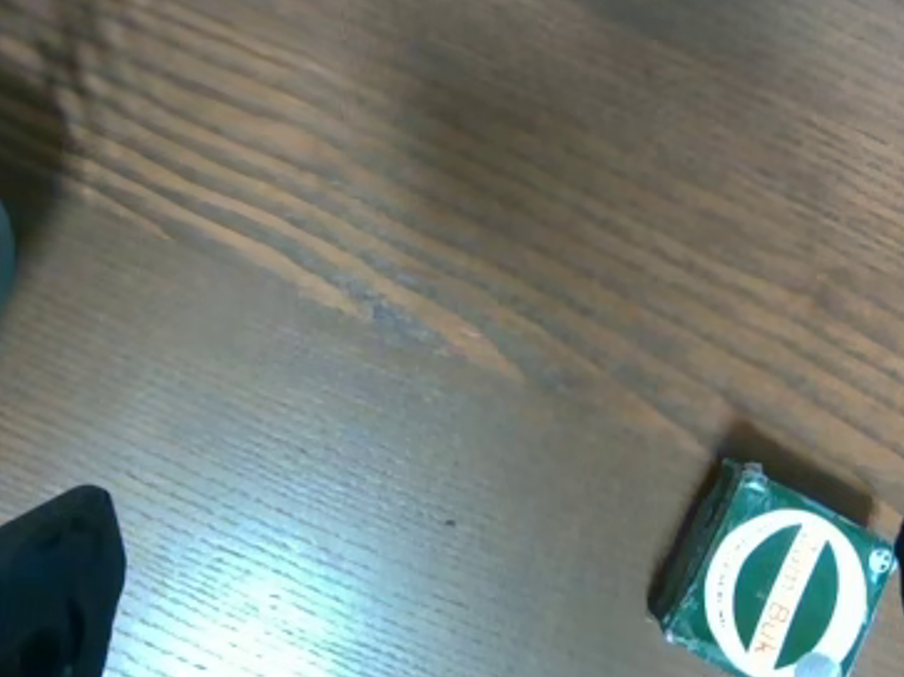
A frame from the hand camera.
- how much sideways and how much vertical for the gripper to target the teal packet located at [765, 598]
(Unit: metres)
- Right 0.087 m and down 0.148 m.
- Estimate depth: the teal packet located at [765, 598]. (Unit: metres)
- 0.266 m.
